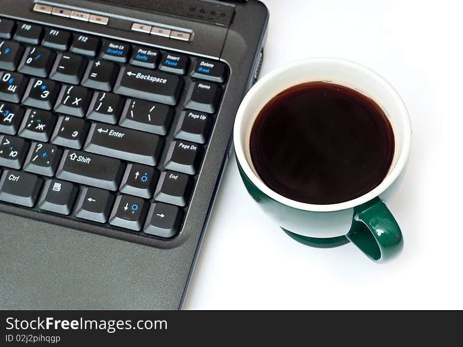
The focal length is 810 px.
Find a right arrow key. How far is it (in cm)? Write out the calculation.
Location: (163, 220)
Edge pixels: (143, 229), (182, 211)
Size in pixels = √((182 − 143)² + (229 − 211)²) = 43 px
Real size ≈ 2.3 cm
Distance = focal length × real size ÷ size in pixels = 810 × 2.3 ÷ 43 = 43.3 cm
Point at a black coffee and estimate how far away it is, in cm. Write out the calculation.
Location: (321, 143)
Edge pixels: (251, 142), (393, 145)
Size in pixels = √((393 − 251)² + (145 − 142)²) = 142 px
Real size ≈ 7.5 cm
Distance = focal length × real size ÷ size in pixels = 810 × 7.5 ÷ 142 = 42.8 cm
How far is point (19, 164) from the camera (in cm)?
44.9
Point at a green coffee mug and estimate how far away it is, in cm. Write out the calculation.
Location: (338, 216)
Edge pixels: (297, 61), (374, 260)
Size in pixels = √((374 − 297)² + (260 − 61)²) = 213 px
Real size ≈ 10.7 cm
Distance = focal length × real size ÷ size in pixels = 810 × 10.7 ÷ 213 = 40.7 cm
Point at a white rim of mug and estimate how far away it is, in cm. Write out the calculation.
Location: (312, 206)
Edge pixels: (233, 133), (410, 144)
Size in pixels = √((410 − 233)² + (144 − 133)²) = 177 px
Real size ≈ 8.6 cm
Distance = focal length × real size ÷ size in pixels = 810 × 8.6 ÷ 177 = 39.4 cm
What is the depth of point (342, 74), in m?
0.425
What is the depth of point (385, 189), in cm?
38.3
